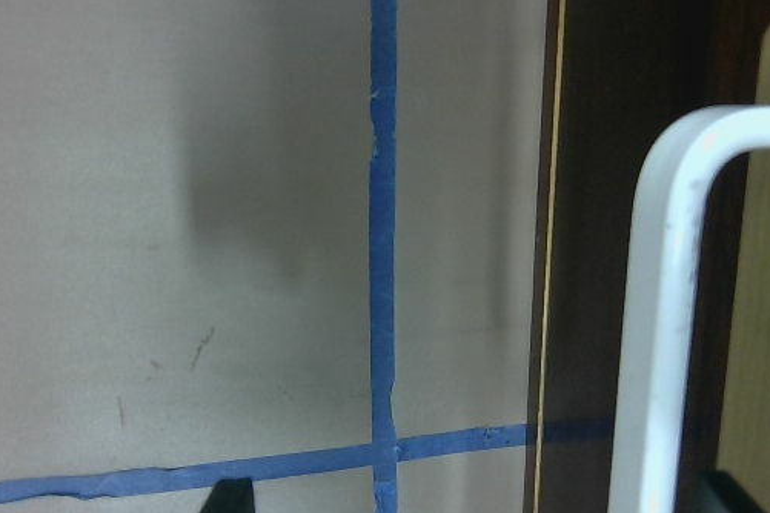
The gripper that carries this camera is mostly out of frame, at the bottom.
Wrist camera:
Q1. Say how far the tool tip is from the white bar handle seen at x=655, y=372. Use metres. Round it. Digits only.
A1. 0.05

